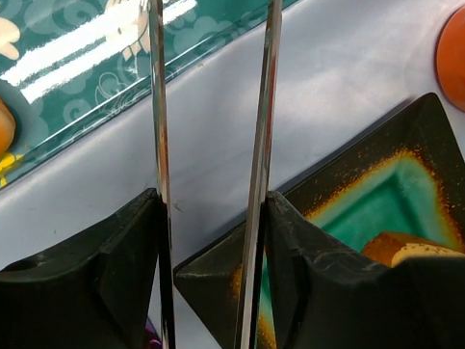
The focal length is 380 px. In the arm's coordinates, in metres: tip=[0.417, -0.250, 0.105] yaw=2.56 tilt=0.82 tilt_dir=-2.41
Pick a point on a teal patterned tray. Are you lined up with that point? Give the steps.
Teal patterned tray: at (33, 0)
Where the gripper would land if lowered straight down: (180, 170)
Offset right in the image ~ -0.079 m
Offset up in the image ~ 0.095 m
Image right, in the arm's axes = (cos(yaw), sin(yaw)) = (cos(2.56), sin(2.56)) = (-0.836, 0.549)
Image up, in the arm's axes = (-sin(yaw), cos(yaw)) = (-0.549, -0.836)
Move = offset right * image right + offset up * image up = -0.079 * (-0.836, 0.549) + 0.095 * (-0.549, -0.836) = (0.014, -0.123) m
Goal = tip + move = (0.417, -0.250) + (0.014, -0.123) = (0.431, -0.373) m
Length of the move = sqrt(0.014**2 + (-0.123)**2) = 0.124 m
Lined up (within 0.02 m)? 0.124 >= 0.02, so no
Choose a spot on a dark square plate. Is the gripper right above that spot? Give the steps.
Dark square plate: at (400, 178)
Where the gripper would land if lowered straight down: (180, 170)
Offset right in the image ~ 0.154 m
Offset up in the image ~ -0.010 m
Image right, in the arm's axes = (cos(yaw), sin(yaw)) = (cos(2.56), sin(2.56)) = (-0.836, 0.549)
Image up, in the arm's axes = (-sin(yaw), cos(yaw)) = (-0.549, -0.836)
Move = offset right * image right + offset up * image up = 0.154 * (-0.836, 0.549) + (-0.010) * (-0.549, -0.836) = (-0.123, 0.093) m
Goal = tip + move = (0.417, -0.250) + (-0.123, 0.093) = (0.294, -0.157) m
Length of the move = sqrt((-0.123)**2 + 0.093**2) = 0.154 m
Lined up (within 0.02 m)? 0.154 >= 0.02, so no
